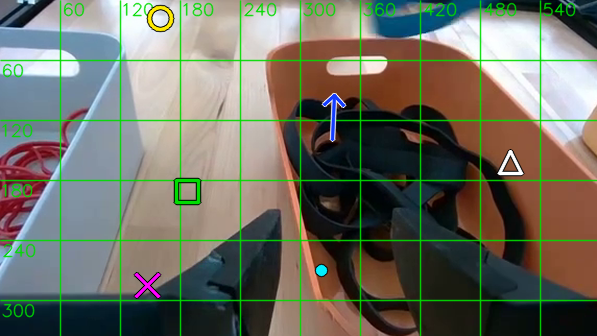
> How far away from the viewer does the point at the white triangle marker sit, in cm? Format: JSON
{"answer_cm": 21.0}
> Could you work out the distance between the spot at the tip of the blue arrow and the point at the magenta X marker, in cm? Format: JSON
{"answer_cm": 17.8}
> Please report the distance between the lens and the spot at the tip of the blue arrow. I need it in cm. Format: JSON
{"answer_cm": 25.8}
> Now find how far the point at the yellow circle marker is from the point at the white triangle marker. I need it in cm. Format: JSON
{"answer_cm": 40.0}
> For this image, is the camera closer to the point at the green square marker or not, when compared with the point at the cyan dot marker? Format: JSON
{"answer": false}
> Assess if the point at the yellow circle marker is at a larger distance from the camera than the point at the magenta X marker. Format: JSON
{"answer": true}
